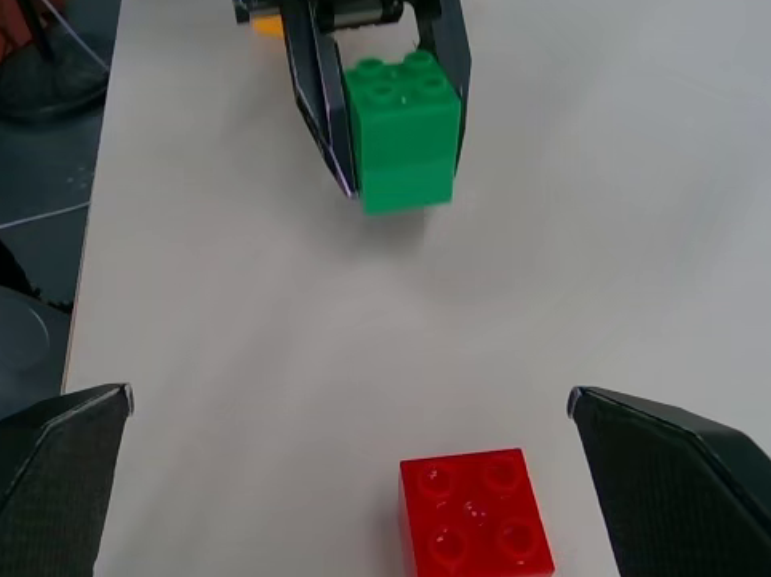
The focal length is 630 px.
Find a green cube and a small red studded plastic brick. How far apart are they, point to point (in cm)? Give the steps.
Green cube: pixel (405, 106), depth: about 19.0 cm
Small red studded plastic brick: pixel (475, 547), depth: about 13.8 cm
Difference across the image: about 11.7 cm
Depth difference = 19.0 - 13.8 = 5.2 cm
Total distance = sqrt(difference across the image^2 + depth difference^2) = sqrt(11.7^2 + 5.2^2) = 12.8 cm
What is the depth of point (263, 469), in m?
0.19
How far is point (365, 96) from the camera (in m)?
0.20
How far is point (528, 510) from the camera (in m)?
0.14
